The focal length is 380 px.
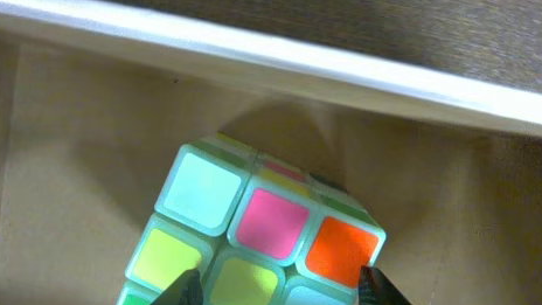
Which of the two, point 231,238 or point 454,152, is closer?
point 231,238

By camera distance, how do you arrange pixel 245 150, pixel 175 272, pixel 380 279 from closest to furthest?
1. pixel 380 279
2. pixel 175 272
3. pixel 245 150

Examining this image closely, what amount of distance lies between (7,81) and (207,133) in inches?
3.17

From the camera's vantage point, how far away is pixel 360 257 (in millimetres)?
112

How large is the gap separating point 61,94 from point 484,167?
0.560 feet

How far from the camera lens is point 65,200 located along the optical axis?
0.154m

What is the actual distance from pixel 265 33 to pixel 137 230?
0.312 ft

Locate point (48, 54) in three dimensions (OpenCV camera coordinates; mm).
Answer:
(-88, -39, 147)

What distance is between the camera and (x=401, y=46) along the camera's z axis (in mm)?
147

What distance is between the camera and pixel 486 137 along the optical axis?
0.148 m

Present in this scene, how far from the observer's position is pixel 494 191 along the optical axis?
149 mm

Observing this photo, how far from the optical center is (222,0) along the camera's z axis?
145 mm

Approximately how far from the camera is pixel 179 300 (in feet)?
0.250

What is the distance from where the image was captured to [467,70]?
14.8 cm

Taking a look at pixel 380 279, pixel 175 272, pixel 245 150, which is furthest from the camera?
pixel 245 150

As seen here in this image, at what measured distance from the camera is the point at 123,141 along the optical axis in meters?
0.151

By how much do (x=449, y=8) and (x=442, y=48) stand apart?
1.5 centimetres

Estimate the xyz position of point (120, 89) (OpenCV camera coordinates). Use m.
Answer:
(-0.059, -0.025, 0.149)

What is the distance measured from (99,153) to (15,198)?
0.133 feet

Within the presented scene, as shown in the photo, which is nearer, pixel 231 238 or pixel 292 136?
pixel 231 238

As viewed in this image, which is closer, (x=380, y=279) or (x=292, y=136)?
(x=380, y=279)

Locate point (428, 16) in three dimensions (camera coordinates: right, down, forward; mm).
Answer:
(61, -52, 146)

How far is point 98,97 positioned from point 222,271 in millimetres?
87
